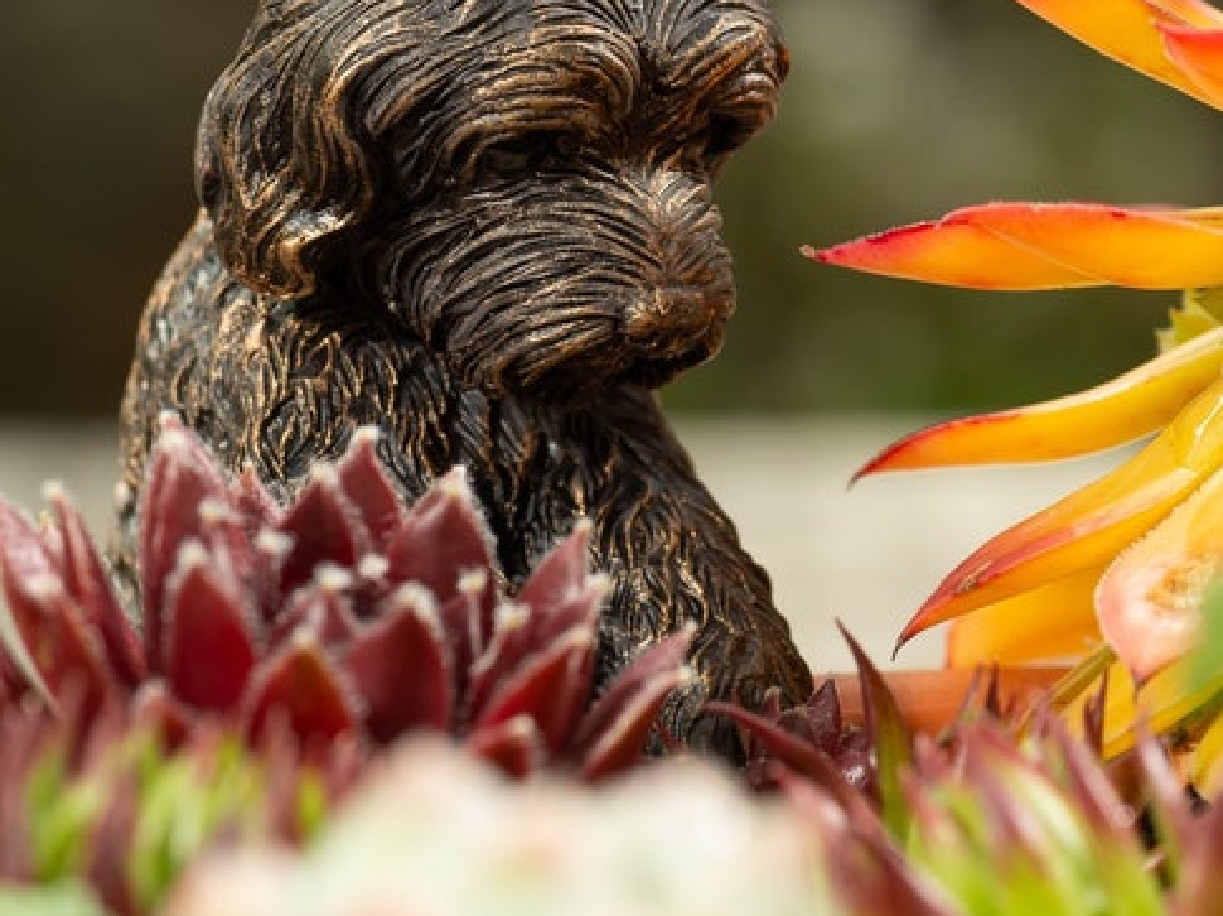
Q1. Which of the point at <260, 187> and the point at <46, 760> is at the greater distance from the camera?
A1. The point at <260, 187>

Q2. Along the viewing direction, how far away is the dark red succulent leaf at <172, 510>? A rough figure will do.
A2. About 305 millimeters

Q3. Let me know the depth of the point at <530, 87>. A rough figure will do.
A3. About 331 millimeters

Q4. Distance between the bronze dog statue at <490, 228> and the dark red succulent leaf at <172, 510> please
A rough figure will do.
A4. About 46 millimeters

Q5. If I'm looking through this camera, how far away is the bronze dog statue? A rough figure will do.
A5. About 335 millimeters

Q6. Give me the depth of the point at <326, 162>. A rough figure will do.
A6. About 336 millimeters

